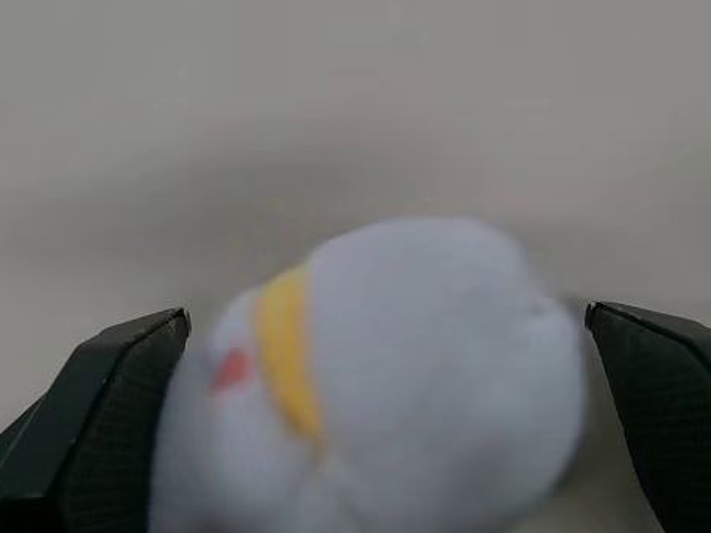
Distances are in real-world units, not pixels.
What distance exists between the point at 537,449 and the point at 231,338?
0.141ft

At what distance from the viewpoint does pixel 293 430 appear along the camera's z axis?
0.249ft

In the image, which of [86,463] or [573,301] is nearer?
[86,463]

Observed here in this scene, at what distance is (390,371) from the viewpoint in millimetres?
75

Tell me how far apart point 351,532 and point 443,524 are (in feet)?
0.04

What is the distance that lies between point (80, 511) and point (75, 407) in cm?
1.1

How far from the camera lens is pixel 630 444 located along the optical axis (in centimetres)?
8.6

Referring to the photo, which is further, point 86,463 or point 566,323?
point 566,323

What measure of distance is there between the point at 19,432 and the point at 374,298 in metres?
0.04

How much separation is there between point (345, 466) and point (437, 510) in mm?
13

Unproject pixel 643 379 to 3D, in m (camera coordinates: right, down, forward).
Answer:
(0.038, 0.015, 0.084)

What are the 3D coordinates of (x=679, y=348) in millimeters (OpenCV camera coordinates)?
(40, 10, 79)

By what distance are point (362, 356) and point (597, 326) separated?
0.130 ft

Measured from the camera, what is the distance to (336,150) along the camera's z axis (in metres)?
0.11

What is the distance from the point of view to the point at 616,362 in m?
0.09

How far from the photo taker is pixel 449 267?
8.0cm

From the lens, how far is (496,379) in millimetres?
78

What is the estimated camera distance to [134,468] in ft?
0.24

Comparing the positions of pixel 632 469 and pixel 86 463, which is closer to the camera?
pixel 86 463

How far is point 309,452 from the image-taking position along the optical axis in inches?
2.96

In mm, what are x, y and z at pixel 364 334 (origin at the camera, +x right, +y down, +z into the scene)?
(1, 8, 76)
